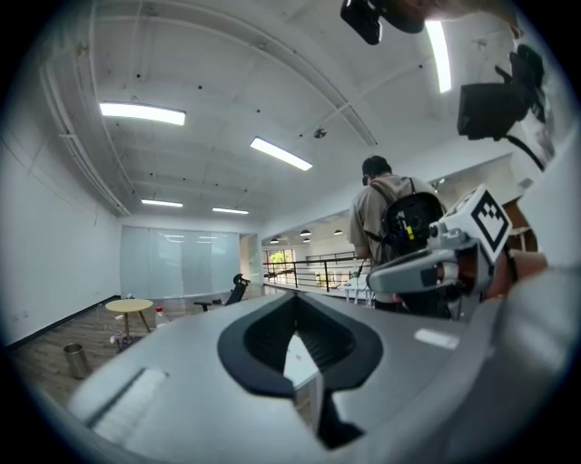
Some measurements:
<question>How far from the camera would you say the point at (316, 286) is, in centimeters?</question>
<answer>382.1</answer>
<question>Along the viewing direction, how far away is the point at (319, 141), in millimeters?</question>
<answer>2550</answer>
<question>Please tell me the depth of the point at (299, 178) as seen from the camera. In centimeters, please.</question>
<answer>395.3</answer>
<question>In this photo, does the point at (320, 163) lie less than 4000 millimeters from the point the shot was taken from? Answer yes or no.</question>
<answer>yes</answer>
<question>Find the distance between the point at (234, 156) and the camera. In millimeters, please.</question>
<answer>2864</answer>
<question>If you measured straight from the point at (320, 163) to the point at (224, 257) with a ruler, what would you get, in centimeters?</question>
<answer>430.6</answer>
